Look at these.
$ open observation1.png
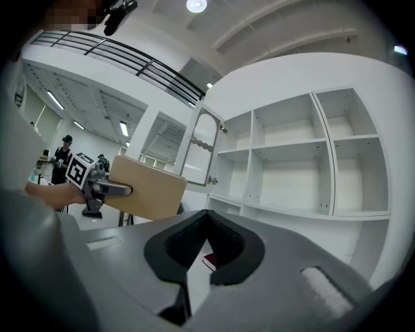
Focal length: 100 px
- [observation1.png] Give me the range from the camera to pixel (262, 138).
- roughly 0.671 metres
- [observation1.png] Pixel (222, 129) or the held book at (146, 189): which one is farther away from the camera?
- pixel (222, 129)
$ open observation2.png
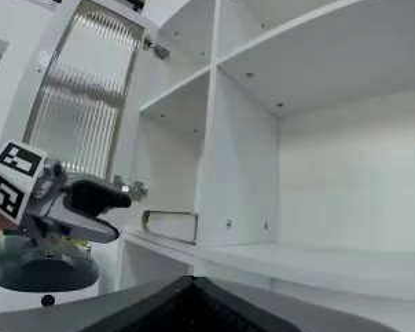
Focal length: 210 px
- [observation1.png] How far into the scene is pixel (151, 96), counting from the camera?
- roughly 1.356 metres
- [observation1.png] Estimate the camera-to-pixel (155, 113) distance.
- roughly 1.415 metres
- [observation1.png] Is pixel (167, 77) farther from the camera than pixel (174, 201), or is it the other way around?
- pixel (167, 77)
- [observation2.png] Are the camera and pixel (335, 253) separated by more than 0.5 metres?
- no
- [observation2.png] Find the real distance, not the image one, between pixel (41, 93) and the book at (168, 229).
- roughly 0.404 metres
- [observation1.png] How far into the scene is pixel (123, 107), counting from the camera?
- roughly 1.741 metres
